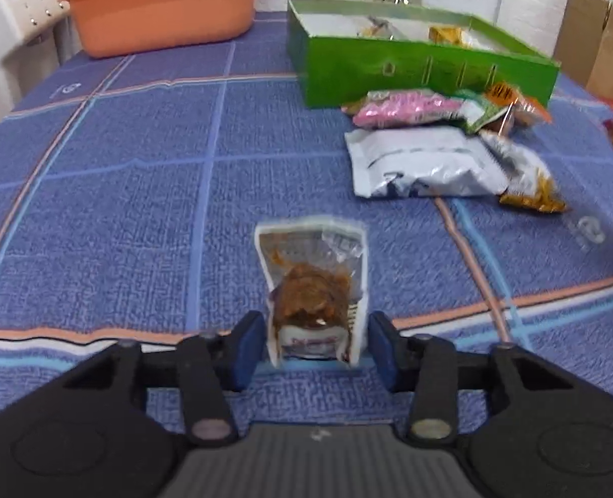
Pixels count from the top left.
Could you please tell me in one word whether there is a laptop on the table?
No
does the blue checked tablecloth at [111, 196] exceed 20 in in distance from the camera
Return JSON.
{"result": false}
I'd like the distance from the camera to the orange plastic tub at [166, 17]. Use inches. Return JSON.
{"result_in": 16.6}
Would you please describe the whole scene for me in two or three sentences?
A small clear packet with something brown inside lies between two dark gripper fingers on a blue tablecloth with checked stripes. Farther back, several shiny wrapped packets lie in front of an open green box that holds more packets. An orange tub is at the upper left, against a pale background.
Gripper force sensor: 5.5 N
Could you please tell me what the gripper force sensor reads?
It reads 5.5 N.
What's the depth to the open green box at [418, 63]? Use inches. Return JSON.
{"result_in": 11.8}
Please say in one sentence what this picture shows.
The picture shows a dark two-fingered gripper at a small clear packet with brown contents on a blue cloth, with other wrapped packets and a green box behind it.
